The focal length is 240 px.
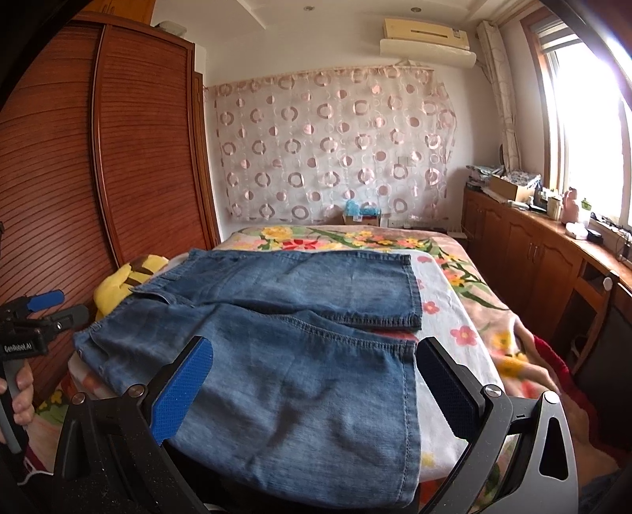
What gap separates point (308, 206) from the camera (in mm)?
2201

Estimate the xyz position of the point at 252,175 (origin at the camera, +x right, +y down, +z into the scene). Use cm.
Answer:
(-58.5, -92.2, 216.4)

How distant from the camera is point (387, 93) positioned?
5.343ft

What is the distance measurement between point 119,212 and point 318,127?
1730mm

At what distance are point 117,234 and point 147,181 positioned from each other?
31.3 cm

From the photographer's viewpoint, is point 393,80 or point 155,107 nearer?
point 155,107

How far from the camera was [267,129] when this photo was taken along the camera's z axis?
6.408 feet

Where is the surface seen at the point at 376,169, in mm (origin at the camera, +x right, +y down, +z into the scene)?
(550, -898, 1959)

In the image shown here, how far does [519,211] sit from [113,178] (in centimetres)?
214.7

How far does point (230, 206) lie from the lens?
234.1 centimetres

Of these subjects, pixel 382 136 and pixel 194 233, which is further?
pixel 382 136

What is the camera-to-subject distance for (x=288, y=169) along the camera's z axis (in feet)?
6.863

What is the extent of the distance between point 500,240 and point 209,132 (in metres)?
2.727

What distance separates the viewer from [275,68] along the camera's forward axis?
5.481 feet

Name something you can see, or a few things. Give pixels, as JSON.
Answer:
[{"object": "flowered bed cover", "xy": [466, 316]}]

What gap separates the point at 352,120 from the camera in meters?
1.806

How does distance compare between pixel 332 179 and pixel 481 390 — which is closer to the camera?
pixel 481 390

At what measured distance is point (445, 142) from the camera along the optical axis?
168.9cm
